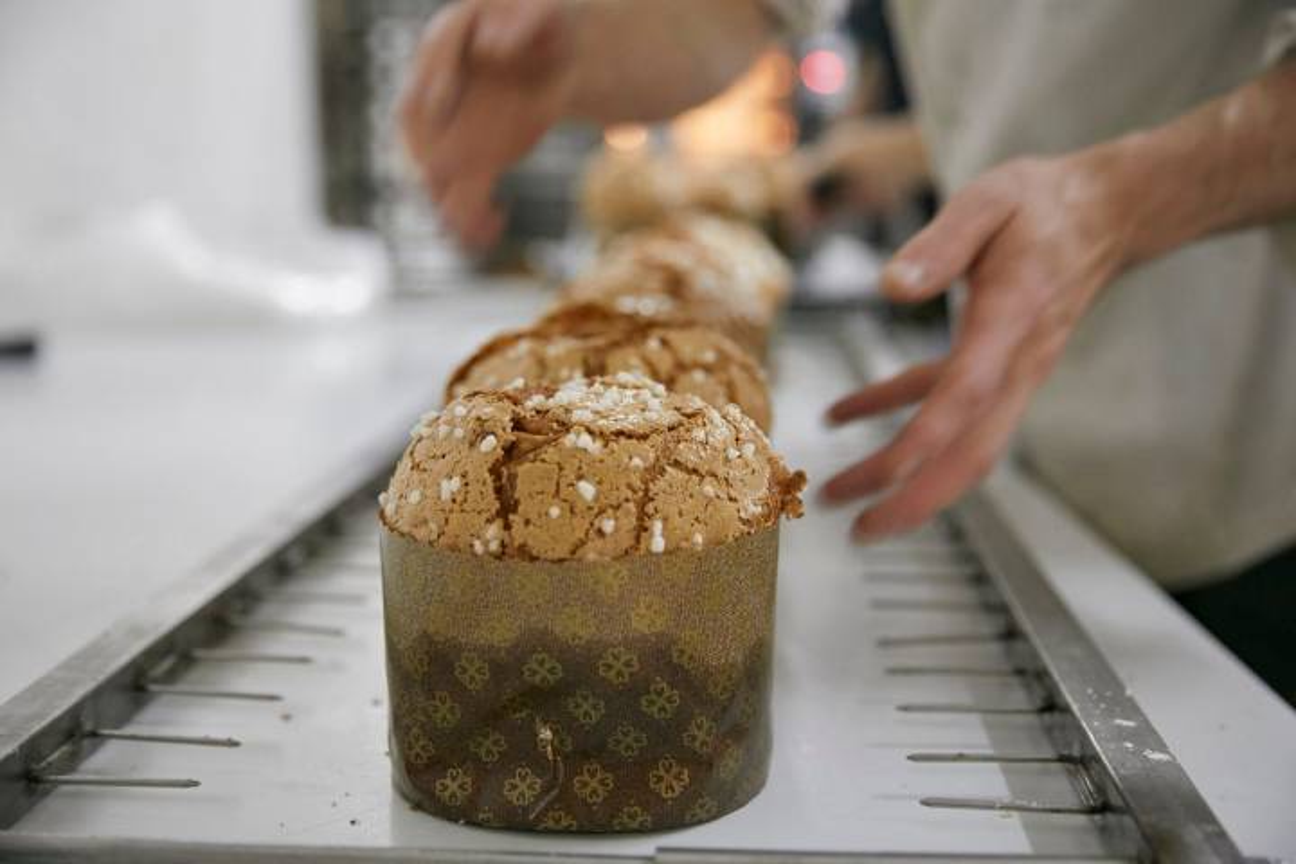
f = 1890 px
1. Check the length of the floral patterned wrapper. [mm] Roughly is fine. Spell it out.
one hundred sixty-one millimetres
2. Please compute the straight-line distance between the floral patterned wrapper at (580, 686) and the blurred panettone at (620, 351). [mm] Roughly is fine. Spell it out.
two hundred ninety-one millimetres
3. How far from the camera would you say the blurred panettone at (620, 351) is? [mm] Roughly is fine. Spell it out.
one thousand forty-four millimetres
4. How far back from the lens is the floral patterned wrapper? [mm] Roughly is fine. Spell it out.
seven hundred ninety-five millimetres
